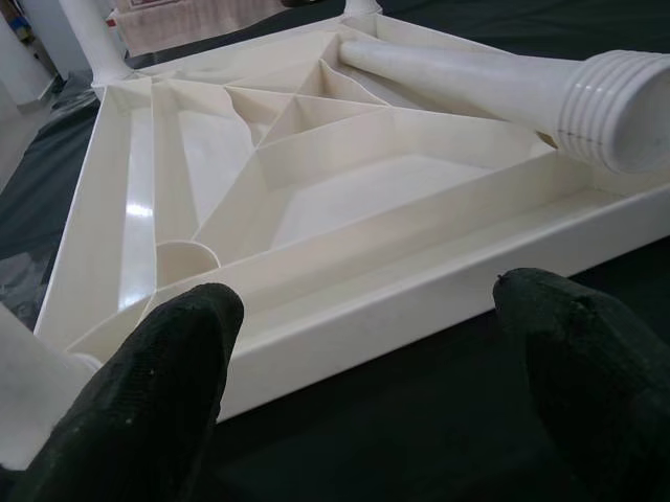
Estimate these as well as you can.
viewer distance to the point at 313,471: 16 cm.
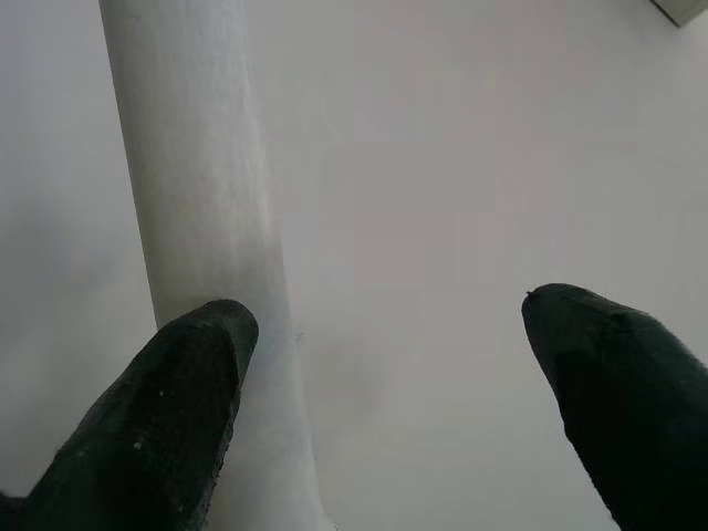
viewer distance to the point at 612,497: 7 cm.
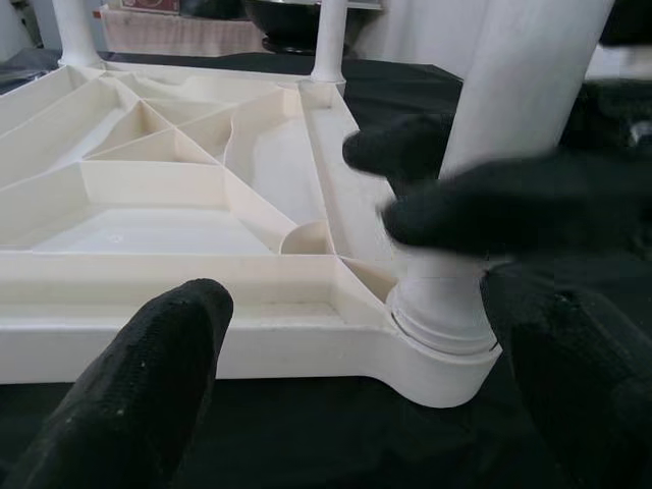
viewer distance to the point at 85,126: 40 cm.
